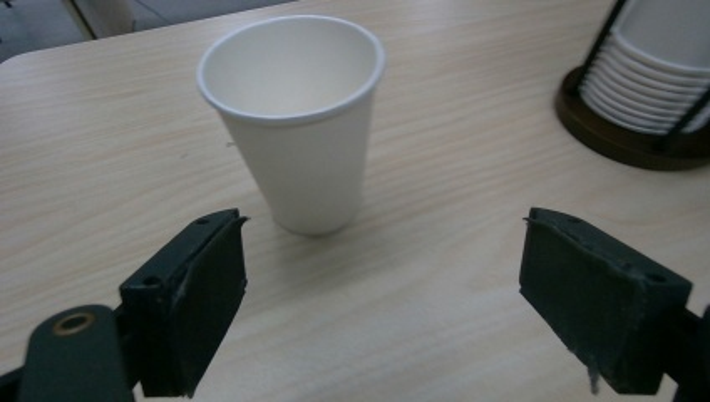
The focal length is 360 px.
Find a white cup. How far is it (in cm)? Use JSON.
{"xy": [288, 74], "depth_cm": 18.1}
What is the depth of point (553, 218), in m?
0.078
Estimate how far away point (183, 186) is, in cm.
22.6
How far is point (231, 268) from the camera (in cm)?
8.5
